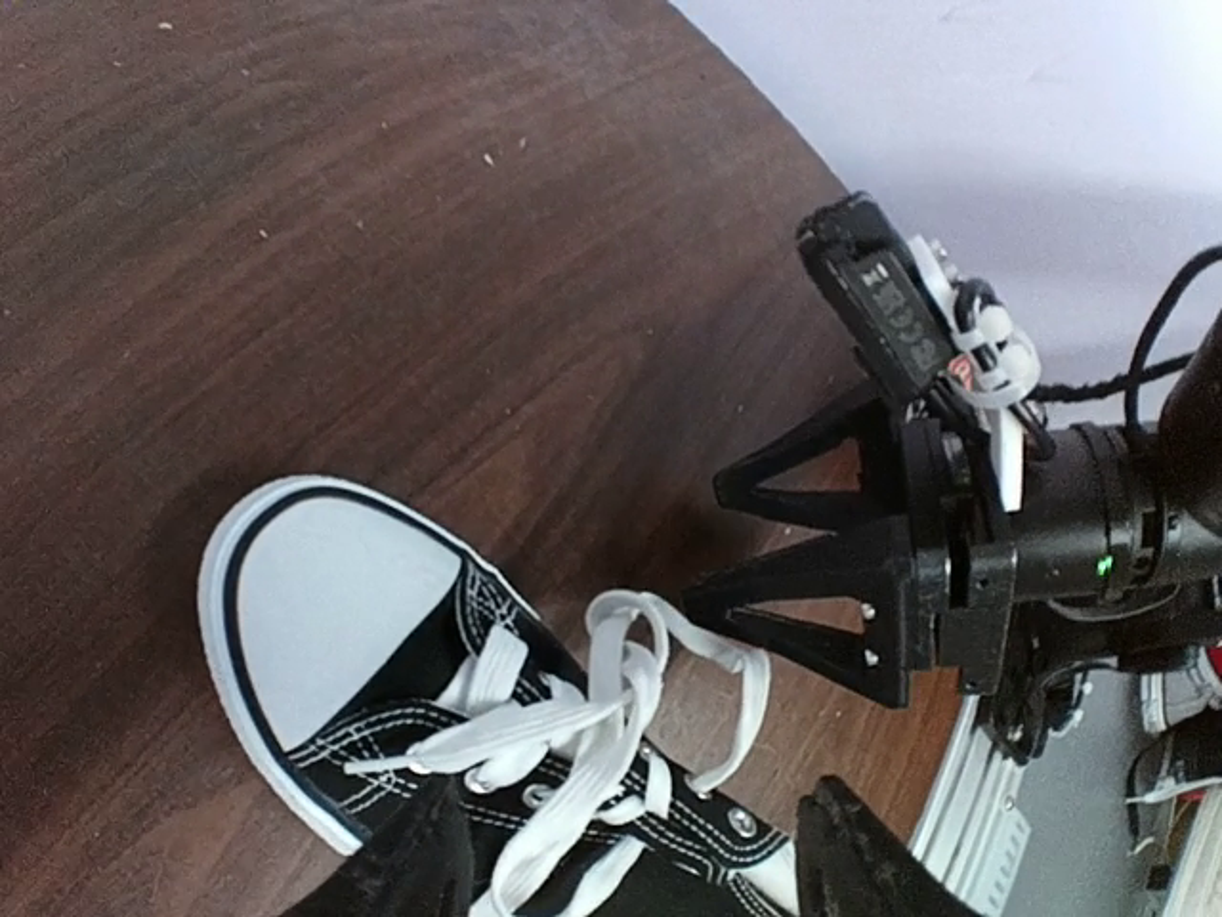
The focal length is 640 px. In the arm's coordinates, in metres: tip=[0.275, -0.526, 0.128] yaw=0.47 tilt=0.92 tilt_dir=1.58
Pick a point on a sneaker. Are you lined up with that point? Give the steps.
Sneaker: pixel (379, 660)
Spot straight below the gripper: (500, 773)
Gap right in the picture ≈ -0.030 m
Gap up in the picture ≈ 0.027 m
Picture right, in the arm's axes = (cos(yaw), sin(yaw)) = (cos(0.47), sin(0.47)) = (0.892, 0.453)
Picture up, in the arm's axes = (-sin(yaw), cos(yaw)) = (-0.453, 0.892)
Move = gap right * picture right + gap up * picture up = -0.030 * (0.892, 0.453) + 0.027 * (-0.453, 0.892) = (-0.039, 0.010) m
New position = tip + move = (0.275, -0.526) + (-0.039, 0.010) = (0.236, -0.516) m
Length of the move = sqrt((-0.039)^2 + 0.010^2) = 0.040 m
Lined up (within 0.02 m)? 0.040 >= 0.02, so no
